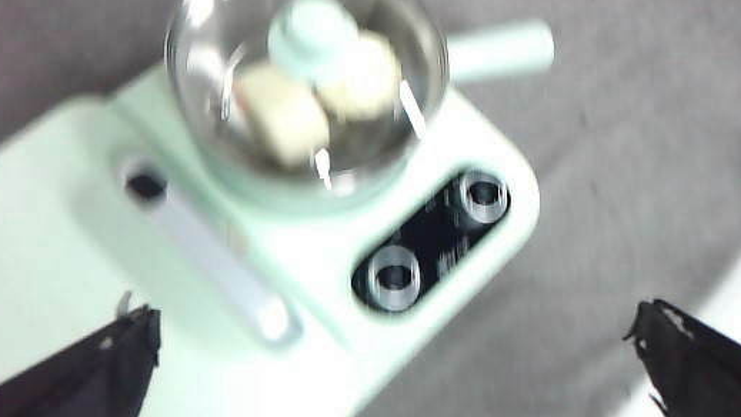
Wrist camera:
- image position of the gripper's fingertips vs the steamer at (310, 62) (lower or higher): Lower.
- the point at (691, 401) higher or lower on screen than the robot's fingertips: Lower.
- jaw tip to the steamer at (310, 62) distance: 23.2 centimetres.
